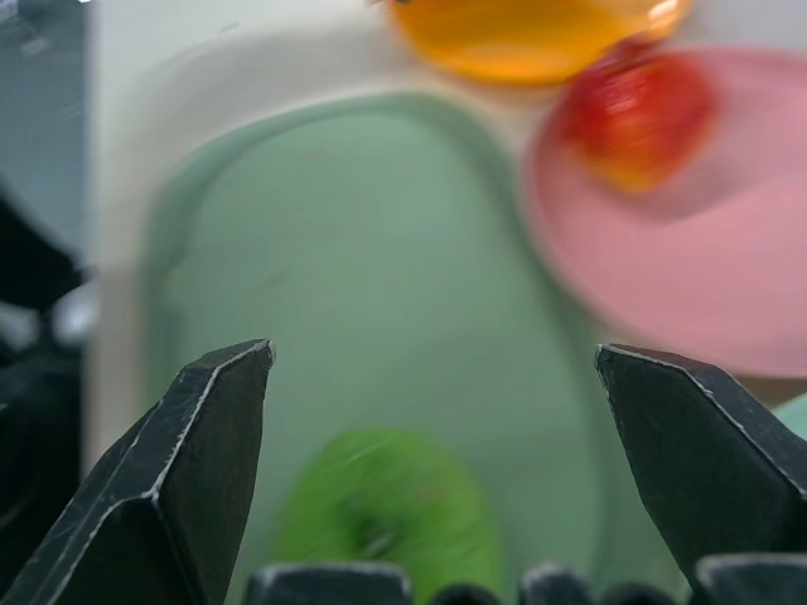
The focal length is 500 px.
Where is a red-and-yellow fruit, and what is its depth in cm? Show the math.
Location: (639, 110)
Opposite edges: (592, 66), (686, 160)
Apparent size = √((686 − 592)² + (160 − 66)²) = 133 px
Actual size ≈ 7.0 cm
Distance from the camera = focal length × actual size / apparent size = 500 × 7.0 / 133 = 26.3 cm
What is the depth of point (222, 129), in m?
0.321
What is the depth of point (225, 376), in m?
0.077
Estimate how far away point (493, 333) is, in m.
0.229
